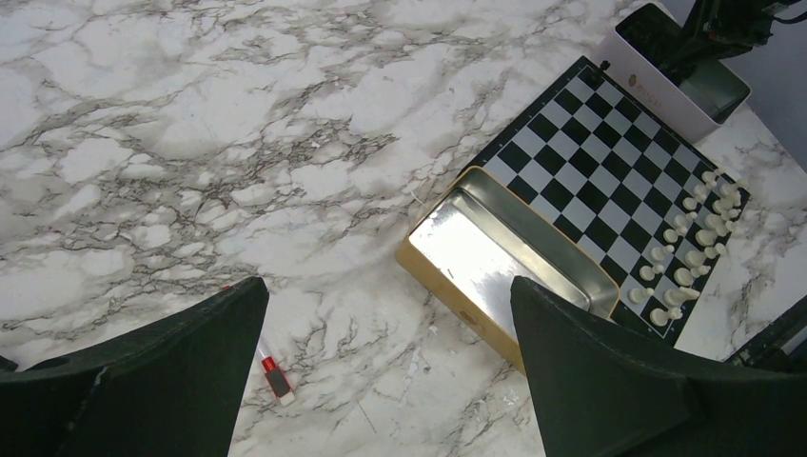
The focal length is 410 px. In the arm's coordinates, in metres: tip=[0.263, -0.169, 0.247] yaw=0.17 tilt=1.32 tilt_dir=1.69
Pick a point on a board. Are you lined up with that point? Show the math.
Board: at (609, 163)
Going straight down, the gripper lands at: (341, 368)
Gap right in the image: about 0.304 m
Gap up in the image: about 0.238 m
Image right, in the arm's axes = (cos(yaw), sin(yaw)) = (cos(0.17), sin(0.17)) = (0.986, 0.169)
Image up, in the arm's axes = (-sin(yaw), cos(yaw)) = (-0.169, 0.986)
Move = gap right * image right + gap up * image up = 0.304 * (0.986, 0.169) + 0.238 * (-0.169, 0.986) = (0.260, 0.286) m
Target = tip + move = (0.263, -0.169) + (0.260, 0.286) = (0.523, 0.117) m
Distance to move = sqrt(0.260^2 + 0.286^2) = 0.387 m
Lined up (within 0.02 m)? 0.387 >= 0.02, so no
